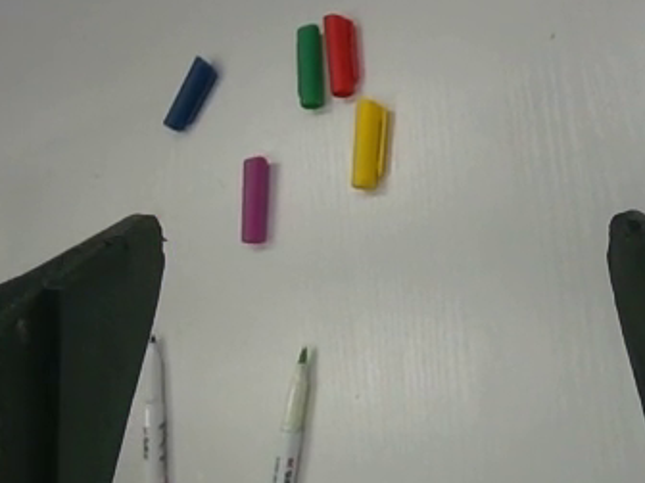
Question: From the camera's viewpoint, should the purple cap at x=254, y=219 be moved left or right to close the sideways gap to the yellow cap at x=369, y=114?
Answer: right

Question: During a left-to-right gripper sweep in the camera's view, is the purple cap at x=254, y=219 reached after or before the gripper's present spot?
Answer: before

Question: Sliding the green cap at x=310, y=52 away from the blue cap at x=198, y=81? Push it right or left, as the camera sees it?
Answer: right

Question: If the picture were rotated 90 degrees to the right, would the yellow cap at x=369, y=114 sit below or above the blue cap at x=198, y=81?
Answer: below

